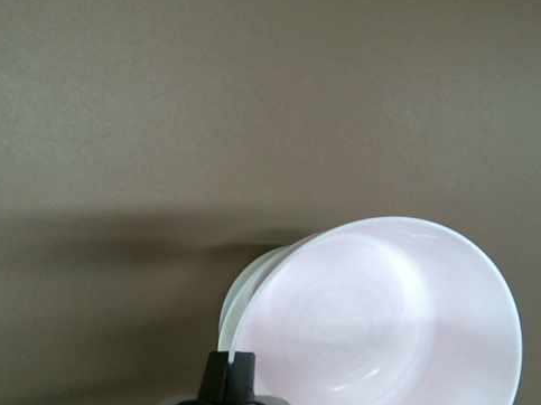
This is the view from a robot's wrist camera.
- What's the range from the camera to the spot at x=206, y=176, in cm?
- The depth is 25.5 cm.
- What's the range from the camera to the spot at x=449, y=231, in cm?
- The depth is 16.5 cm.
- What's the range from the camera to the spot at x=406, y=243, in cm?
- The depth is 19.2 cm.
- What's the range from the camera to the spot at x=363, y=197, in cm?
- The depth is 29.6 cm.
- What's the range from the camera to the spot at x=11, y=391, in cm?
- The depth is 22.7 cm.
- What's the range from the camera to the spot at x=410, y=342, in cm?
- The depth is 21.1 cm.
